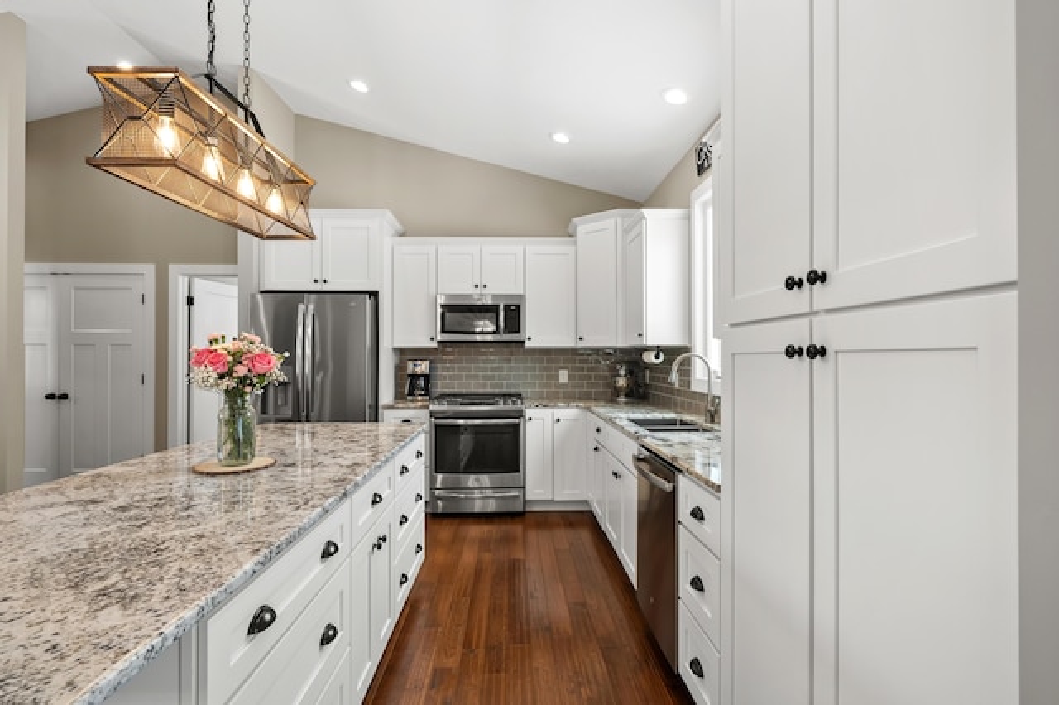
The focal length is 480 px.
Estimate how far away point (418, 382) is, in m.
4.36
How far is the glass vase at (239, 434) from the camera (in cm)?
161.0
